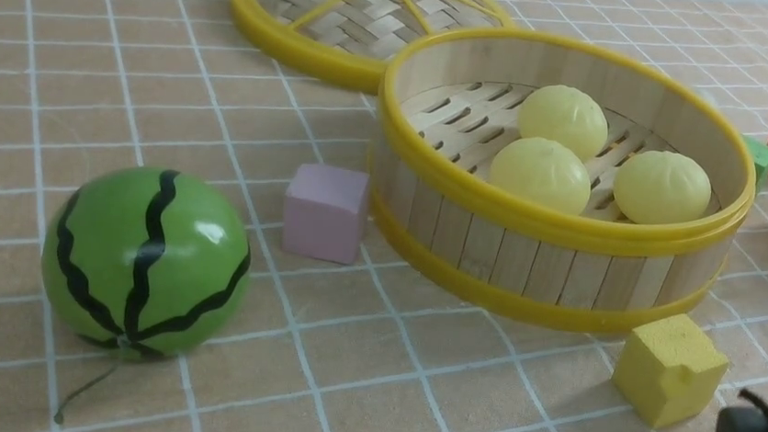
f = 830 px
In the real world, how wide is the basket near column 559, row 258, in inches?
7.7
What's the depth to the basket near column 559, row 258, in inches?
15.9
